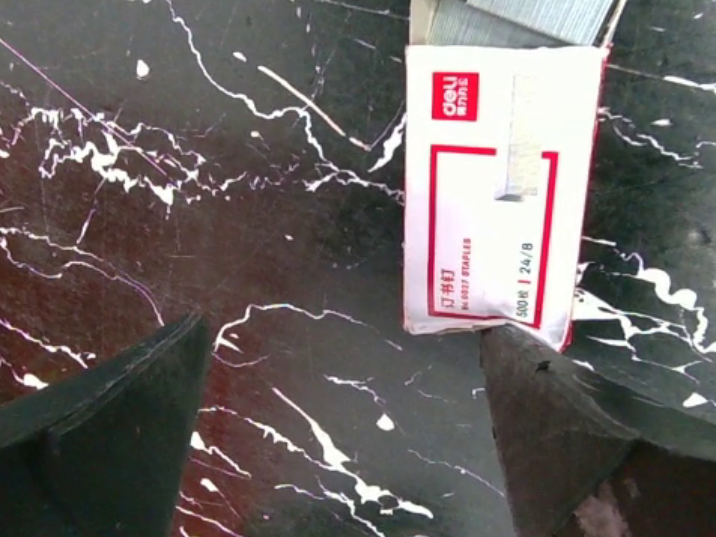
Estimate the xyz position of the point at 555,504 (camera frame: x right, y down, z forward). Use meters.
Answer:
(0.034, 0.040, 0.101)

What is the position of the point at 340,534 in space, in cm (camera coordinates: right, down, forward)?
(-0.6, 9.5, 21.0)

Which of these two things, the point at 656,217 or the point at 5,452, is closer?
the point at 5,452

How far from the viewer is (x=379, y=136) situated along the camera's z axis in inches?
5.67

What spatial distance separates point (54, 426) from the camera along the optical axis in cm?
7.8

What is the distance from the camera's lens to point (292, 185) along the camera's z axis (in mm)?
160

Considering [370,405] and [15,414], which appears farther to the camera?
[370,405]

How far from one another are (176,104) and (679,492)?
150mm

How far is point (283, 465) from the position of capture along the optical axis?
207 mm

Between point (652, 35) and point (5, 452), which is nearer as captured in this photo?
point (5, 452)

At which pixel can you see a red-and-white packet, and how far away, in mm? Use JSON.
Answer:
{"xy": [506, 197], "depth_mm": 119}

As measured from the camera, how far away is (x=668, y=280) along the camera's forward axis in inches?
5.15

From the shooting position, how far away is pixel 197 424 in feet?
0.71

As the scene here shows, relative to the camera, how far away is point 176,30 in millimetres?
155

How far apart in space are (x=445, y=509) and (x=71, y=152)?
0.17 metres

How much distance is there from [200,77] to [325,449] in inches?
4.81

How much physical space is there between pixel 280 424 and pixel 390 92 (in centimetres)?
11.8

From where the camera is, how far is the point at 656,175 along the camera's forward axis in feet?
0.40
